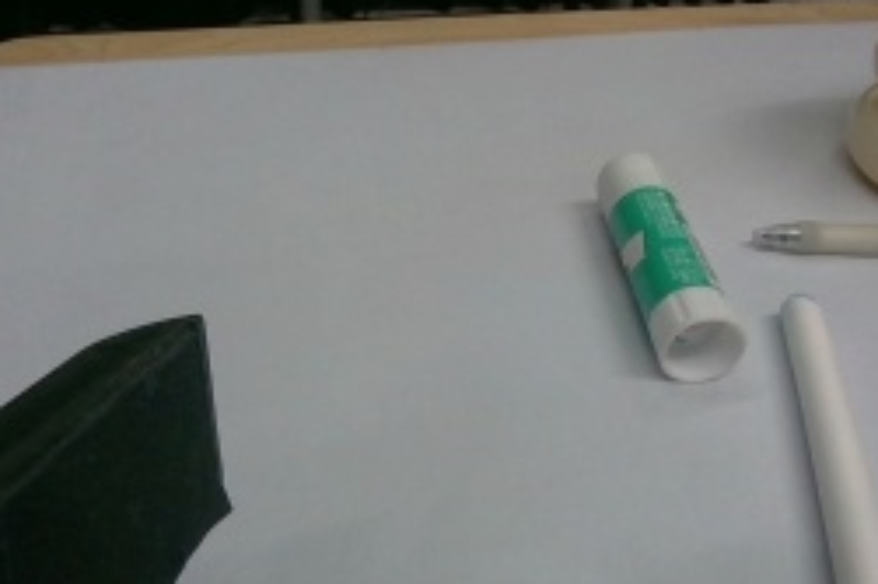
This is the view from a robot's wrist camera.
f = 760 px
Looking at the picture, what's the actual width of the glue stick? Answer: 2.3 centimetres
Please compare the white pen @ [795, 239] and the glue stick and say which is nearer to the camera. Answer: the glue stick
